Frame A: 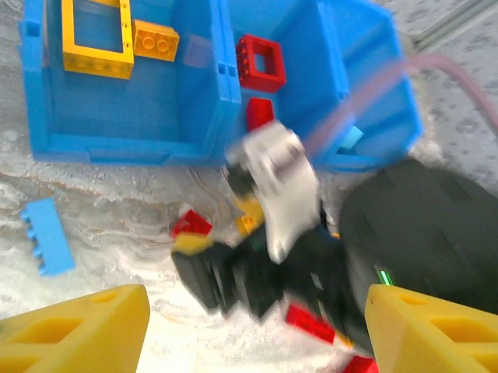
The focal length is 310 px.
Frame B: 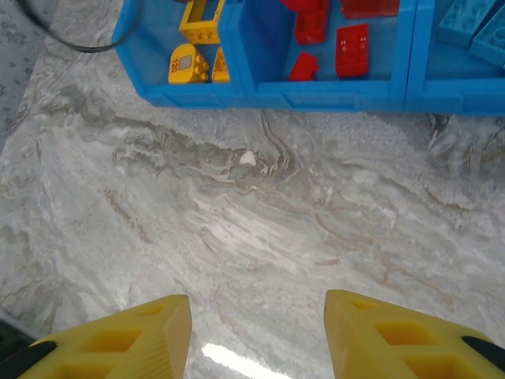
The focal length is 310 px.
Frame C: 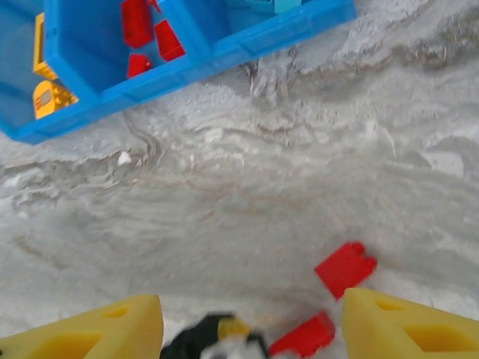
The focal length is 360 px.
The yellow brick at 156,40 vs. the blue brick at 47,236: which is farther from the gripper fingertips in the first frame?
the yellow brick
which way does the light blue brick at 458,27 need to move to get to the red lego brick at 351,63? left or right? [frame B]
left
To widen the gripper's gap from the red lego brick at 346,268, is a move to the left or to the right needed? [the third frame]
left
